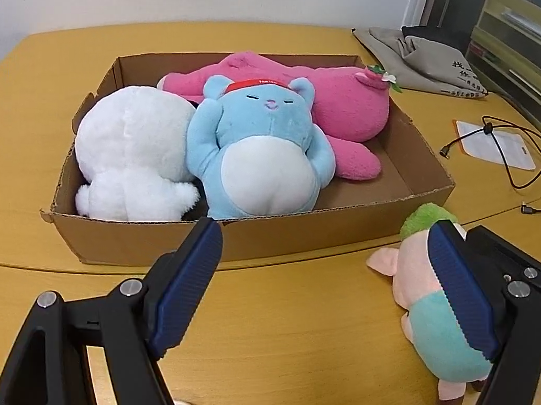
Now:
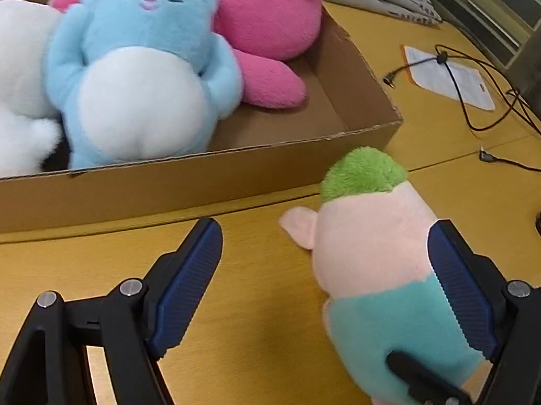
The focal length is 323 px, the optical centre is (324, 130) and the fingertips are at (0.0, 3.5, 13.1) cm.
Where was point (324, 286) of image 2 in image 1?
[404, 300]
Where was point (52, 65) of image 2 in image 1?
[192, 143]
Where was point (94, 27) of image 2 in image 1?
[227, 119]
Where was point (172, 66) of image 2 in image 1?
[291, 150]
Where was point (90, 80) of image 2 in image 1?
[229, 157]
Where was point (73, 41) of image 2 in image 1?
[210, 127]
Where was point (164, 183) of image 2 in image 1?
[287, 232]
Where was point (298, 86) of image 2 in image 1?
[375, 162]
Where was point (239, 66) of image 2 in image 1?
[332, 149]
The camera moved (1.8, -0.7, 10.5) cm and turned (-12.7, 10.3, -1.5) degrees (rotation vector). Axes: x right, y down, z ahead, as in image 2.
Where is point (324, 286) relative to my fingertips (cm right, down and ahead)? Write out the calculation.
In image 1: (404, 300)
Lens distortion: too large to triangulate
Depth: about 19.9 cm
Right of the camera: about 0.0 cm
Down from the camera: about 10.5 cm
Offset = (right, down, depth) - fingertips = (0.0, 10.5, 19.9) - (0.0, 3.5, 13.1) = (0.0, 7.0, 6.8) cm
Between the fingers? no
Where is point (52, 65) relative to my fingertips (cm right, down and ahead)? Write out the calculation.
In image 1: (192, 143)
Lens distortion: too large to triangulate
Depth: about 17.7 cm
Right of the camera: about -20.8 cm
Down from the camera: about -5.0 cm
Offset = (right, down, depth) - fingertips = (-20.8, -5.0, 17.7) - (0.0, 3.5, 13.1) = (-20.8, -8.5, 4.6) cm
Between the fingers? no
